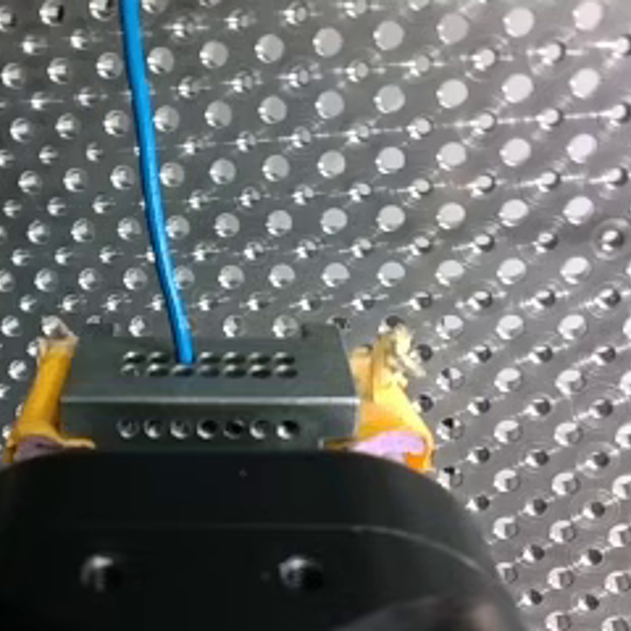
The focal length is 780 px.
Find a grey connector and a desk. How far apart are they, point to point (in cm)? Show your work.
Grey connector: at (203, 377), depth ≈ 12.1 cm
Desk: at (574, 198), depth ≈ 25.8 cm
Gap across the image ≈ 13.1 cm
Depth gap = 25.8 − 12.1 = 13.7 cm
Straight-line distance = √(gap across the image² + depth gap²) = √(13.1² + 13.7²) = 19.0 cm
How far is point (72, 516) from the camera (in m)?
0.078
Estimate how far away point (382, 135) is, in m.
0.269
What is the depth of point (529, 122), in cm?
25.5
